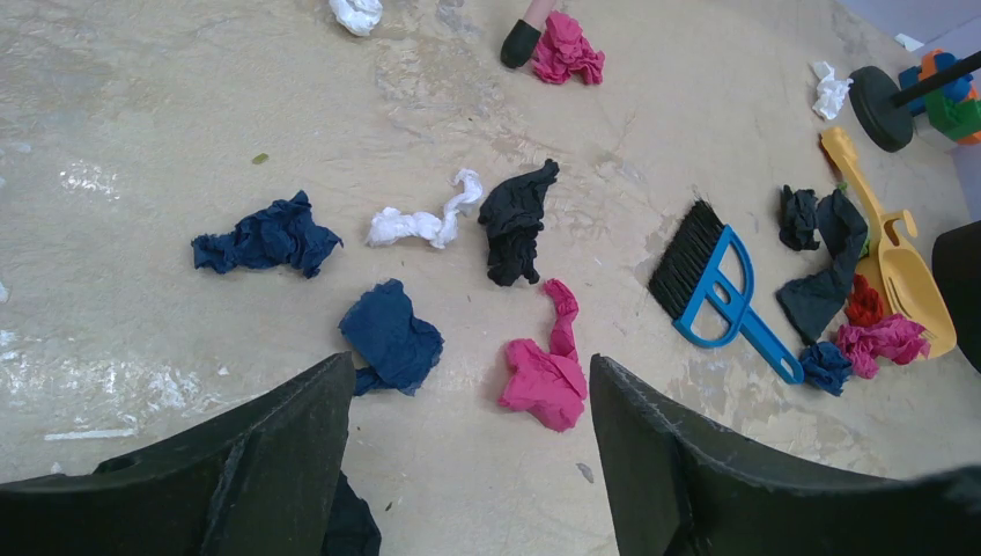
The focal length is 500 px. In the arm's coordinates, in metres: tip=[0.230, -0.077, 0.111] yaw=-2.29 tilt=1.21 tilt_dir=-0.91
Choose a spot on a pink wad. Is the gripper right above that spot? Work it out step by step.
Pink wad: at (546, 393)
Spot straight below the gripper: (384, 393)
Error right in the picture ≈ 0.083 m
Error up in the picture ≈ 0.004 m
Picture right, in the arm's axes = (cos(yaw), sin(yaw)) = (cos(-2.29), sin(-2.29)) = (-0.659, -0.752)
Picture up, in the arm's axes = (-sin(yaw), cos(yaw)) = (0.752, -0.659)
Move = error right × picture right + error up × picture up = 0.083 × (-0.659, -0.752) + 0.004 × (0.752, -0.659) = (-0.052, -0.065) m
Goal = tip + move = (0.230, -0.077) + (-0.052, -0.065) = (0.178, -0.142) m
Length of the move = √((-0.052)² + (-0.065)²) = 0.083 m
Lined up (within 0.02 m)? 0.083 ≥ 0.02, so no
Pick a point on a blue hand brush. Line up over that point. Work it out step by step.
Blue hand brush: at (686, 278)
Spot straight below the gripper: (384, 393)
Error right in the picture ≈ 0.209 m
Error up in the picture ≈ 0.090 m
Picture right, in the arm's axes = (cos(yaw), sin(yaw)) = (cos(-2.29), sin(-2.29)) = (-0.659, -0.752)
Picture up, in the arm's axes = (-sin(yaw), cos(yaw)) = (0.752, -0.659)
Move = error right × picture right + error up × picture up = 0.209 × (-0.659, -0.752) + 0.090 × (0.752, -0.659) = (-0.070, -0.216) m
Goal = tip + move = (0.230, -0.077) + (-0.070, -0.216) = (0.160, -0.293) m
Length of the move = √((-0.070)² + (-0.216)²) = 0.227 m
Lined up already (within 0.02 m)? 0.227 ≥ 0.02, so no
